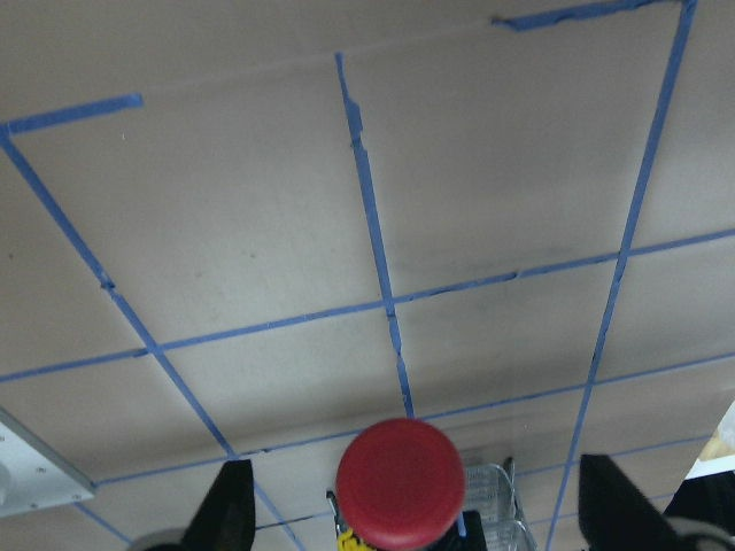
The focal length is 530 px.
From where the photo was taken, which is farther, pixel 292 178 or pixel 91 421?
pixel 91 421

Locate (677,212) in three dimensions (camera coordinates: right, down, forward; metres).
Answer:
(0.267, -0.054, 0.466)

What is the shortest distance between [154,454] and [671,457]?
0.626 m

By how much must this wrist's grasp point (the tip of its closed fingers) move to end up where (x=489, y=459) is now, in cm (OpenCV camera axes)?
(12.2, 15.4, 44.8)

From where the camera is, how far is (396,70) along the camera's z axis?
0.351 meters

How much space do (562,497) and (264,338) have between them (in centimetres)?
47.4

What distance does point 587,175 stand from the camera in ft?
1.397

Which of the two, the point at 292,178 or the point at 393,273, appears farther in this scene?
the point at 393,273

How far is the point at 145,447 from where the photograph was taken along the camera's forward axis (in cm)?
49.3

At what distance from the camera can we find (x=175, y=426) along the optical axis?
1.592ft

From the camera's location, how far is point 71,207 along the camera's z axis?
358 mm

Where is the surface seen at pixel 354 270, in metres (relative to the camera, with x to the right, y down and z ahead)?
(-0.015, -0.003, 0.430)

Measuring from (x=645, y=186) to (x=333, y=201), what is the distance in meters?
0.262

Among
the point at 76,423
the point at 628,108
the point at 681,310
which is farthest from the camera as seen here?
the point at 681,310

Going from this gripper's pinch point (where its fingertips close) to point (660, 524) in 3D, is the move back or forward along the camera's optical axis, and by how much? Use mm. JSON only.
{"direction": "back", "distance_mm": 50}

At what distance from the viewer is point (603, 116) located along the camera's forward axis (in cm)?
40.0

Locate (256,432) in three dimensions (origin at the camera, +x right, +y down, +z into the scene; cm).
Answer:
(-11.1, 15.1, 51.0)

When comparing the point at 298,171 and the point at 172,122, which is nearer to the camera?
the point at 172,122

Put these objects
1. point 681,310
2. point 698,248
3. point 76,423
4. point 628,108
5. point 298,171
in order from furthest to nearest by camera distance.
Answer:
1. point 681,310
2. point 698,248
3. point 76,423
4. point 628,108
5. point 298,171

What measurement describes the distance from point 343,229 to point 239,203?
0.262 ft

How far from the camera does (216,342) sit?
0.443 m

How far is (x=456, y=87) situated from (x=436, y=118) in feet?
0.079

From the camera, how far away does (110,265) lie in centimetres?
38.6

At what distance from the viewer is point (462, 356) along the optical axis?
1.672ft

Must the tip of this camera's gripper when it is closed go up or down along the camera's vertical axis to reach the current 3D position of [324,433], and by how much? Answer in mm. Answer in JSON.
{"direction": "down", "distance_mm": 100}

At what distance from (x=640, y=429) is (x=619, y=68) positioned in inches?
17.58

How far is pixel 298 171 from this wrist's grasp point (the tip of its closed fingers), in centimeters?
26.0
